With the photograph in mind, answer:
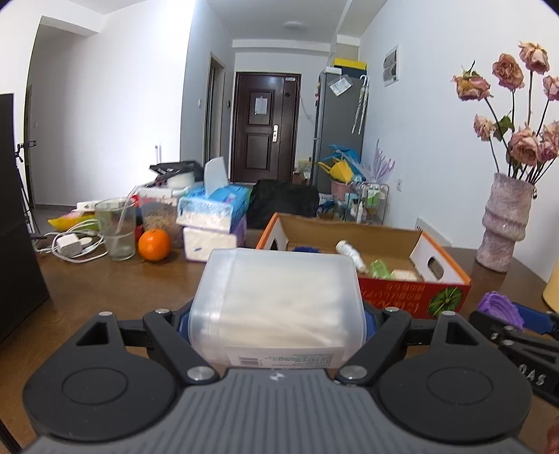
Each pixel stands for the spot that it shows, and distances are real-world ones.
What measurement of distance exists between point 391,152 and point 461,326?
2.190m

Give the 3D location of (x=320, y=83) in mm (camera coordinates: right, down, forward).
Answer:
(485, -1725, 2642)

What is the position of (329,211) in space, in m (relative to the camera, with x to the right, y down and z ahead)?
(0.529, -0.220, 2.653)

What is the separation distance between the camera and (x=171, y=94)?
7.441 ft

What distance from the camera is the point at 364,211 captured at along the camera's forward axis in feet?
6.620

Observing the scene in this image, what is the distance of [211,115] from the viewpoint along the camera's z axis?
3.559 meters

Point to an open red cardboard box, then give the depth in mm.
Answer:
(412, 293), 318 mm

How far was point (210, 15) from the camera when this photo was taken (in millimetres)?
2412

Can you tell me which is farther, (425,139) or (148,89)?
(148,89)

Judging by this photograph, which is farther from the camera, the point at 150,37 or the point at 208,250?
the point at 150,37

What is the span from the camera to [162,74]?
7.161 ft

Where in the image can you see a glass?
[116,228]

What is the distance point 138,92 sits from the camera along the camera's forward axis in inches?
88.13

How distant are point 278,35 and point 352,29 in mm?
1394

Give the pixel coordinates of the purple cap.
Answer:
(500,306)

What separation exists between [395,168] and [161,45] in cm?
263.7

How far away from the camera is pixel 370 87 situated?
248.2 centimetres

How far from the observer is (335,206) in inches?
105.78

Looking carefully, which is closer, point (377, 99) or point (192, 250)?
point (192, 250)

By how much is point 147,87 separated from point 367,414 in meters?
3.052

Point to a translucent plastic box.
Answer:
(275,304)
